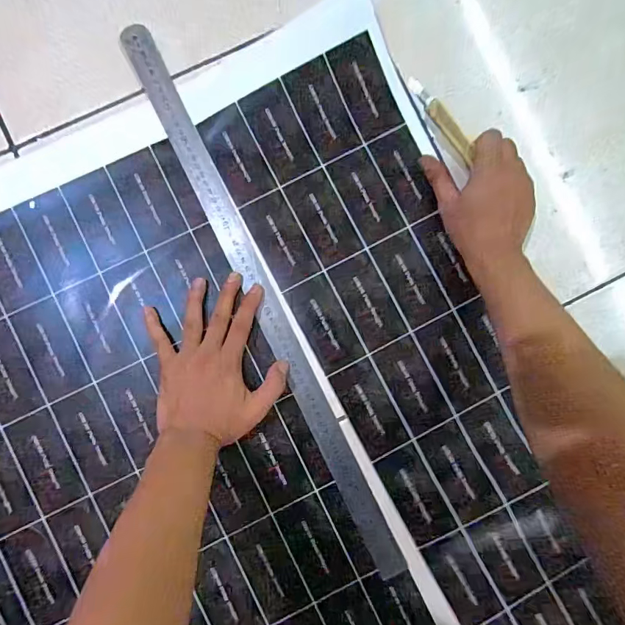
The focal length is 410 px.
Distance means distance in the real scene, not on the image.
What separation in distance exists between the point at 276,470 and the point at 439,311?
9.34 inches

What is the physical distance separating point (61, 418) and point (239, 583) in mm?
244

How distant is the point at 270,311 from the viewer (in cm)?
42.6

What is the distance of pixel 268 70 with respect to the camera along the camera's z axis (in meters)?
0.427

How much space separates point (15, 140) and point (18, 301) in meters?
0.168

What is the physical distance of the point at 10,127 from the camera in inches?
16.84

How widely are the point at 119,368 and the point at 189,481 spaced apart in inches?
6.21

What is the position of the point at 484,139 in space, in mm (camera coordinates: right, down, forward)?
(166, -167, 396)

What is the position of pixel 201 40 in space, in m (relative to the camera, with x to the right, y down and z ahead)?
(-0.118, -0.291, 0.440)

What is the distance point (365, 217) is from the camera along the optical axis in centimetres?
43.7

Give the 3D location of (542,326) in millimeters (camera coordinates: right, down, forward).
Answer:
(182, 11, 325)

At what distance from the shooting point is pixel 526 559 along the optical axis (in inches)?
16.52

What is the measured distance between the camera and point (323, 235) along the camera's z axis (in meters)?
0.433

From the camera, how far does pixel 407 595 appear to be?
418 millimetres

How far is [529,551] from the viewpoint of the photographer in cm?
41.8

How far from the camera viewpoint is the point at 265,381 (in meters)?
0.406

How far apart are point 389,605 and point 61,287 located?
1.520 ft

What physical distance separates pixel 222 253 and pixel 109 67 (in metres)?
0.232
